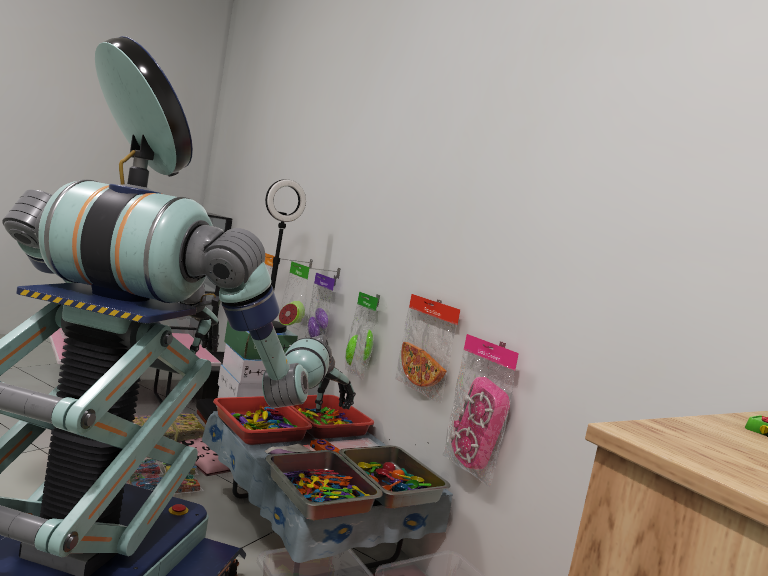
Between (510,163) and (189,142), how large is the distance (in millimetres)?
867

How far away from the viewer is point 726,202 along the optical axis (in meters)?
1.131

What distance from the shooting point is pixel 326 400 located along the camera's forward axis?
2.177 m

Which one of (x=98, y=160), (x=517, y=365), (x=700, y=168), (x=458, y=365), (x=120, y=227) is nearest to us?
(x=120, y=227)

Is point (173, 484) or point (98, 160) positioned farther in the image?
point (98, 160)

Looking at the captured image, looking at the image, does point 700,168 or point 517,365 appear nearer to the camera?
point 700,168

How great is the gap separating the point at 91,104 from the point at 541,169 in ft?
9.479

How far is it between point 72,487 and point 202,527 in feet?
1.291

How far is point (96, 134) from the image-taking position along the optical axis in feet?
11.168

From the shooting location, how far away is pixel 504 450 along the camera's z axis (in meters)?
1.533

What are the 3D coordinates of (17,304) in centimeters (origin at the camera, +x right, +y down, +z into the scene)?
(-209.8, 9.4, 334.4)

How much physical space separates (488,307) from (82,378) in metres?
1.013

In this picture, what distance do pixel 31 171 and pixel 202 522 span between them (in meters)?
2.659

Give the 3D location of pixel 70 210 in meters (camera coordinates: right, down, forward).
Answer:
(-0.603, -0.149, 1.123)

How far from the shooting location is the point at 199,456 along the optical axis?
2164 millimetres

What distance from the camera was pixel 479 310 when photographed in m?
1.655

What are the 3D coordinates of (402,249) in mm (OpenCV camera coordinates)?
(63, -131, 1981)

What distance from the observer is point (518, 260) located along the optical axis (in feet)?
5.092

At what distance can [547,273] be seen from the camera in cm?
146.9

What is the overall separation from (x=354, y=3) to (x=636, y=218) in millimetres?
1660

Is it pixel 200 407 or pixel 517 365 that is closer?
pixel 517 365

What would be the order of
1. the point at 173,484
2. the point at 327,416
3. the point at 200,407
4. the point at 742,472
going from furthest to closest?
the point at 200,407 > the point at 327,416 > the point at 173,484 > the point at 742,472

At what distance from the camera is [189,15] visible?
11.682ft
